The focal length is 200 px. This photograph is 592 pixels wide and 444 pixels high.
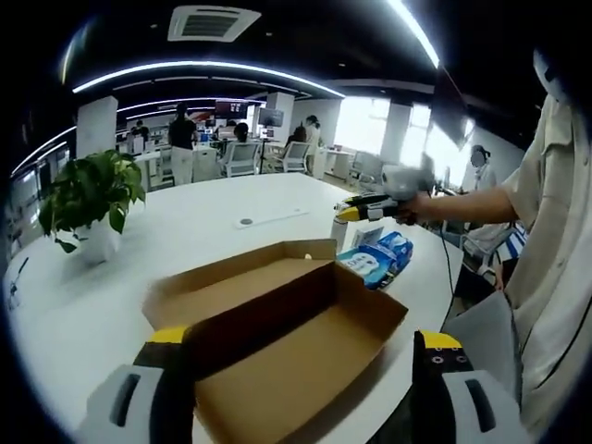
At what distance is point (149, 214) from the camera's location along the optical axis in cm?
55.8

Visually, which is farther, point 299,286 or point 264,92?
point 264,92

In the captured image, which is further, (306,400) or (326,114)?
(326,114)

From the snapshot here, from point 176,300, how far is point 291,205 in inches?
22.71

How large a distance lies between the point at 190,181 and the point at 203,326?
2.835 m

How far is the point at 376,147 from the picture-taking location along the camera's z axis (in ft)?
13.485

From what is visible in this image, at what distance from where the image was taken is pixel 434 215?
372 millimetres

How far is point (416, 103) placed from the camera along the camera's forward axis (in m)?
3.027

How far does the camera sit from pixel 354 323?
32.0 cm

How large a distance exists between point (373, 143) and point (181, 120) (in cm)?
408.6

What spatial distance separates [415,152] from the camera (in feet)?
11.496

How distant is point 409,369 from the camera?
24.1 cm

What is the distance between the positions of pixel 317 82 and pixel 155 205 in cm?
487.8

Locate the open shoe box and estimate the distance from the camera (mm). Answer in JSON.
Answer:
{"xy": [288, 325], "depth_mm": 305}

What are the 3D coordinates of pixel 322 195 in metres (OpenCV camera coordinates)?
(0.084, -0.226, 0.942)

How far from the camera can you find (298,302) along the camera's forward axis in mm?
303

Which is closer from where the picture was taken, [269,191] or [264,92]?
[269,191]

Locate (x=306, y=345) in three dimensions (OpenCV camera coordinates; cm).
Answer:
(0.2, 16.3, 27.6)
